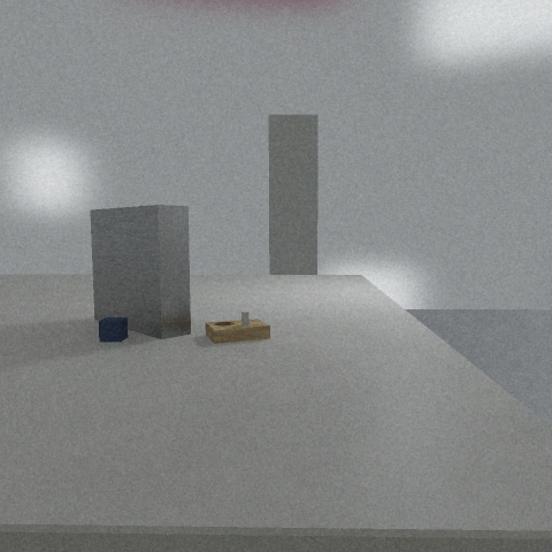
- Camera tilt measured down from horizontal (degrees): 5
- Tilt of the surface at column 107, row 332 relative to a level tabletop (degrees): 90
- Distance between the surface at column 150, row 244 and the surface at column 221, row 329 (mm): 125
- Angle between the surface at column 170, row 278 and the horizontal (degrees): 90
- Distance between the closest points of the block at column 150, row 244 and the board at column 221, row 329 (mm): 19
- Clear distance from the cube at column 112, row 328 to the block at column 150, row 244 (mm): 20
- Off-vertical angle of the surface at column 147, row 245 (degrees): 0
